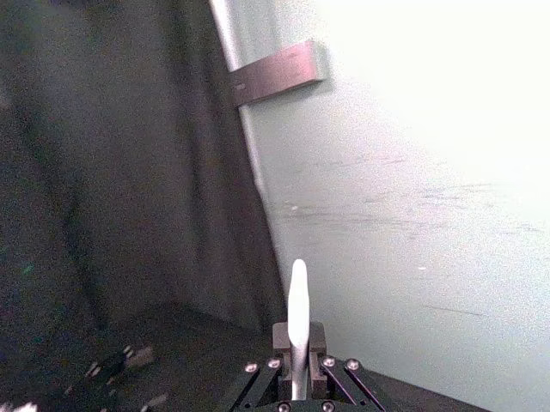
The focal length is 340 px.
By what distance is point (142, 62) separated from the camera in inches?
31.48

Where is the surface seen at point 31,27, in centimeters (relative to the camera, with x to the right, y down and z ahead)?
(-49.6, -36.6, 68.5)

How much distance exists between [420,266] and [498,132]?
0.305 meters

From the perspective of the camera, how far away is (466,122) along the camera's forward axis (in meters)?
0.599

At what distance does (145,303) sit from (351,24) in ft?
2.679

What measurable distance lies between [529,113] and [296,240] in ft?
1.929

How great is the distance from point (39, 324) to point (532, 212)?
98.2 cm

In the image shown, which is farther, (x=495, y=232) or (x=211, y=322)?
(x=211, y=322)

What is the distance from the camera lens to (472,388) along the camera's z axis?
0.721 m

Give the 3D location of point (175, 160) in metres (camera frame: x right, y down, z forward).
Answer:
(-0.253, -0.120, 0.868)

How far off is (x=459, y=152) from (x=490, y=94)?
0.107m

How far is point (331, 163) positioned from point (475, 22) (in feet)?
1.235

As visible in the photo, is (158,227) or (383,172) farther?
(158,227)

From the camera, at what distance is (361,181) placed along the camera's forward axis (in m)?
0.764

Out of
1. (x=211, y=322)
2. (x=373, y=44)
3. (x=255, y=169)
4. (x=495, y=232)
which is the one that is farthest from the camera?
(x=255, y=169)

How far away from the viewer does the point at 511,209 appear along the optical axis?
1.933ft

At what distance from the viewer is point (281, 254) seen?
990 millimetres

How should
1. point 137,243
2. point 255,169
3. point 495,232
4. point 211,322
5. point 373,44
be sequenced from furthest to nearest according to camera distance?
point 255,169 → point 137,243 → point 211,322 → point 373,44 → point 495,232

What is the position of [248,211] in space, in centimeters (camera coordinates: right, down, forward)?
(-7.1, 1.4, 94.0)

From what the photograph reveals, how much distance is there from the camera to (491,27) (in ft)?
1.779

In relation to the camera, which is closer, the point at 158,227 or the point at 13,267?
the point at 13,267

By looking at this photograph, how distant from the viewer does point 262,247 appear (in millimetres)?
951

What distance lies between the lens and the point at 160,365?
2.052 feet
